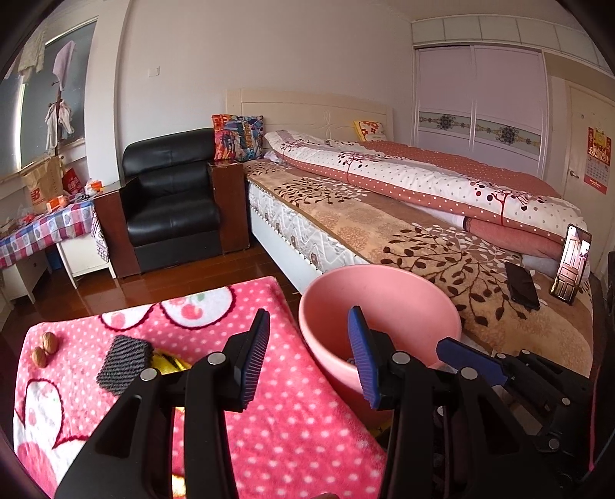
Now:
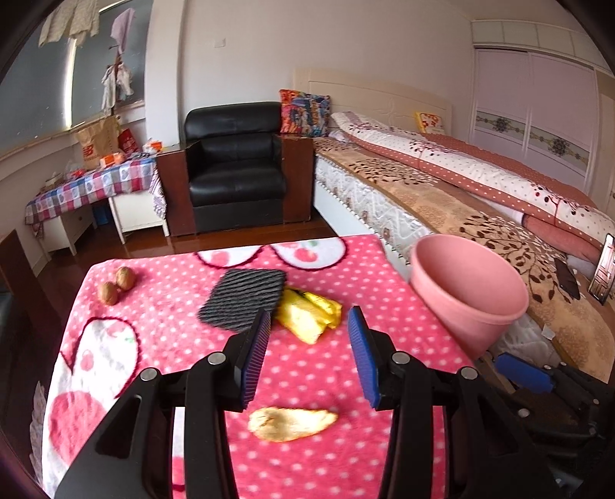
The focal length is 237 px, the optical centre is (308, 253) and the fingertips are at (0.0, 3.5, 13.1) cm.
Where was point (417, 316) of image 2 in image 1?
[299, 379]
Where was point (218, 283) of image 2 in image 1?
[110, 349]
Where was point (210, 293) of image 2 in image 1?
[105, 359]
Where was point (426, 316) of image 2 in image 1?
[310, 378]
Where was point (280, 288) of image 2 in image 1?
[147, 358]
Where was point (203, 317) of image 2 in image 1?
[99, 382]
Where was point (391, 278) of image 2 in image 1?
[276, 333]
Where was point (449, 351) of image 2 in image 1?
[334, 421]
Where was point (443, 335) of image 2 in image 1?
[328, 401]
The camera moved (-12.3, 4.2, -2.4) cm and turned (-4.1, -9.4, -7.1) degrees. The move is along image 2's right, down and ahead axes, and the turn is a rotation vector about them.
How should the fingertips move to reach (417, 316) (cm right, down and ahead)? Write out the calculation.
In image 1: (299, 379)
Lens distortion: too large to triangulate
Estimated depth ≈ 26.6 cm
Right of the camera ≈ 13.6 cm
Down from the camera ≈ 7.9 cm
Offset = (right, down, depth) - fingertips = (13.6, 7.9, 26.6) - (0.0, 3.5, 13.1) = (13.6, 4.4, 13.5) cm
Is that point where the fingertips would close? no
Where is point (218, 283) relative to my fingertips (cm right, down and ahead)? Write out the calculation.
In image 1: (110, 349)
Lens distortion: too large to triangulate
Estimated depth ≈ 28.4 cm
Right of the camera ≈ -11.4 cm
Down from the camera ≈ 3.9 cm
Offset = (right, down, depth) - fingertips = (-11.4, 3.9, 28.4) - (0.0, 3.5, 13.1) = (-11.4, 0.4, 15.3) cm
Is that point where the fingertips would close? no
